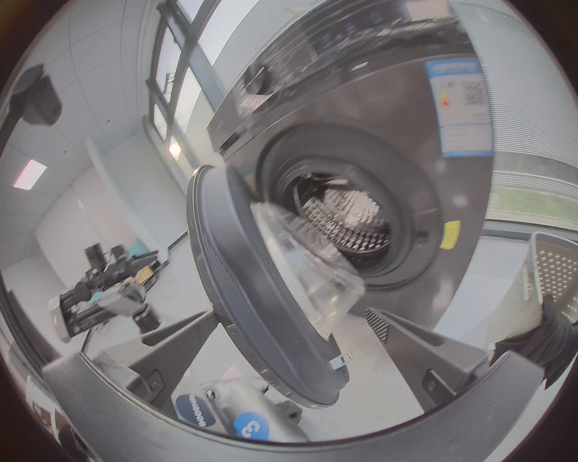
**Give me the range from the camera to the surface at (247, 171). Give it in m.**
Roughly 0.391 m.

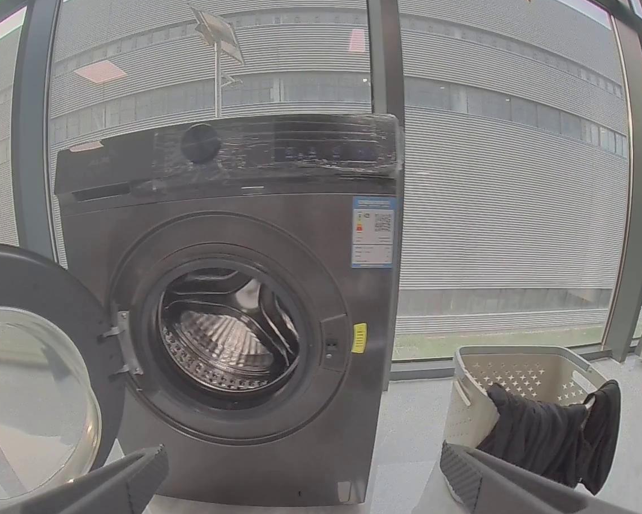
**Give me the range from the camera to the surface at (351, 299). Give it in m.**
Roughly 0.462 m.

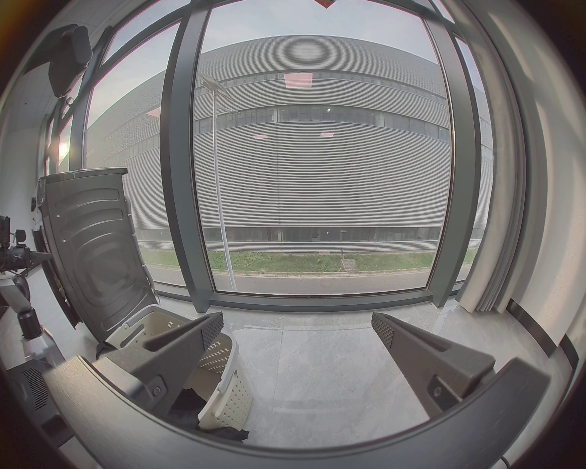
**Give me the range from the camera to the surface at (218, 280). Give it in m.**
Roughly 0.899 m.

